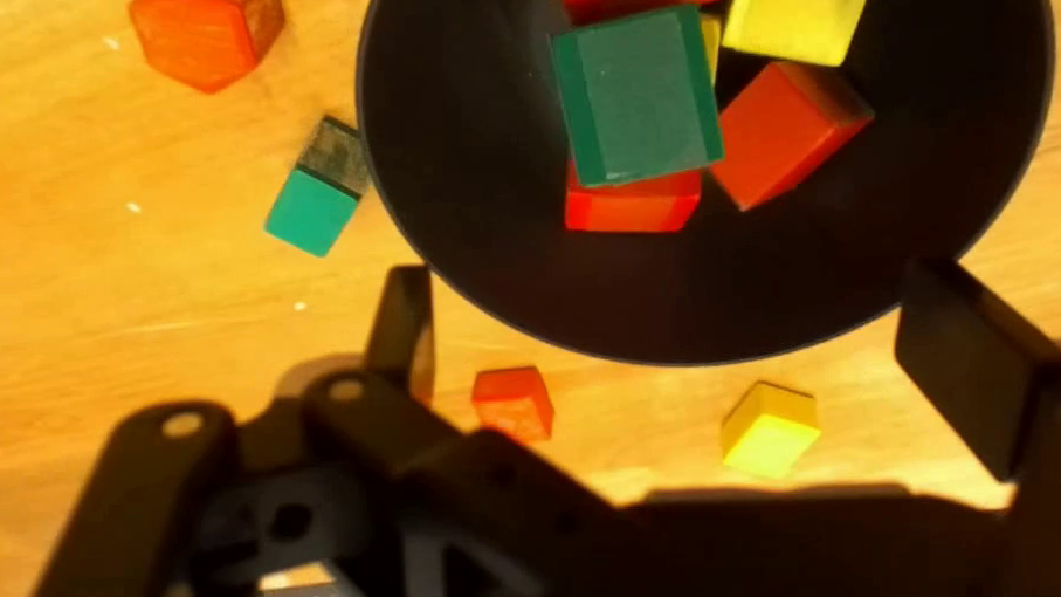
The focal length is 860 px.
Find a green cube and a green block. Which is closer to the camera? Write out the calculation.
Green cube: pixel (325, 187), depth ≈ 28.1 cm
Green block: pixel (632, 62), depth ≈ 20.2 cm
Depths: 20.2 < 28.1
Closer to the camera: green block
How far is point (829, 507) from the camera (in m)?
0.091
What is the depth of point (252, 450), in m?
0.107
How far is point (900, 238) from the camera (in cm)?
24.8
